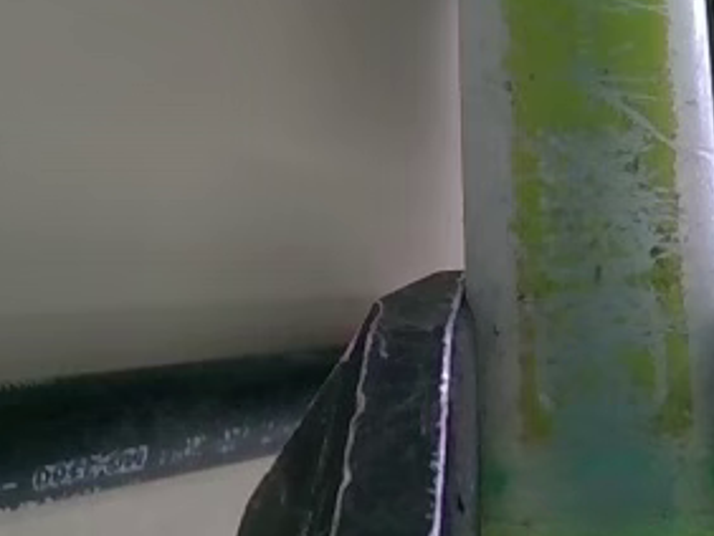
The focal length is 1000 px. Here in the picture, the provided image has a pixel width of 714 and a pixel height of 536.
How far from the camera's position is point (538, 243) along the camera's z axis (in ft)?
0.283

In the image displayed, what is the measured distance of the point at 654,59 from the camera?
0.285ft

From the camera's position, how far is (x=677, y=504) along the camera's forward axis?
83 millimetres

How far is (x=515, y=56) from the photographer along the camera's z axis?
3.52 inches

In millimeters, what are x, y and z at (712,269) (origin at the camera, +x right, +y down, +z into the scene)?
(31, 0, 85)

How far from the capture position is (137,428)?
14.5 centimetres

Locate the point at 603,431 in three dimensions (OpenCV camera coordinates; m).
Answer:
(0.021, 0.014, 0.084)

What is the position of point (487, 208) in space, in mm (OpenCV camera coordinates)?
(12, -5, 89)

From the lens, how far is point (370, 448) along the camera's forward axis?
68mm

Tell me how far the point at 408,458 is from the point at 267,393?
95 millimetres

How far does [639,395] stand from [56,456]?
0.272 ft

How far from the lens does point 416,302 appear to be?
89 mm

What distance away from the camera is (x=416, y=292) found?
9.1 cm

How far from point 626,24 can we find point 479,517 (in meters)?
0.045

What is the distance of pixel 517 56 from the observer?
89mm

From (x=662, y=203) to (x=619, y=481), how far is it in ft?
0.080
